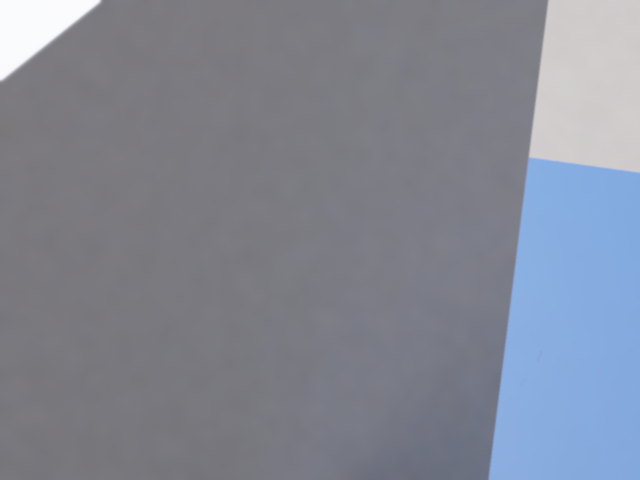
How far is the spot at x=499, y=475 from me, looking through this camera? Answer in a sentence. The spot at x=499, y=475 sits about 96 cm away.
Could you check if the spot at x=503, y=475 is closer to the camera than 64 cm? no
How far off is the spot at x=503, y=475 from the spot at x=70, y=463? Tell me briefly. Looks like 44 cm.
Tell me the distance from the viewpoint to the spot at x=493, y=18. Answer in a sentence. It's about 59 cm away.
